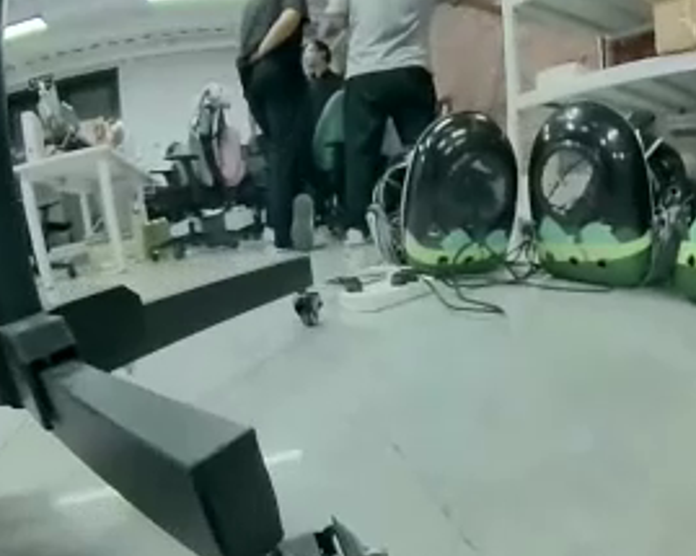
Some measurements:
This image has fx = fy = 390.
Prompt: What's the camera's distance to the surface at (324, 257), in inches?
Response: ~66.2 in

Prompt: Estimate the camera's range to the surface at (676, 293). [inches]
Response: ~28.8 in

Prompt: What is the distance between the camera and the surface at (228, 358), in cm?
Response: ~54.8 cm

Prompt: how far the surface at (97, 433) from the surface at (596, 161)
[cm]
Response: ~93.4 cm

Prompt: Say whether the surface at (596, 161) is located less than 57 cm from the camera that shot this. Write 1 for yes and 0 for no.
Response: 0

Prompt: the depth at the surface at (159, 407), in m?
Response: ~0.142 m

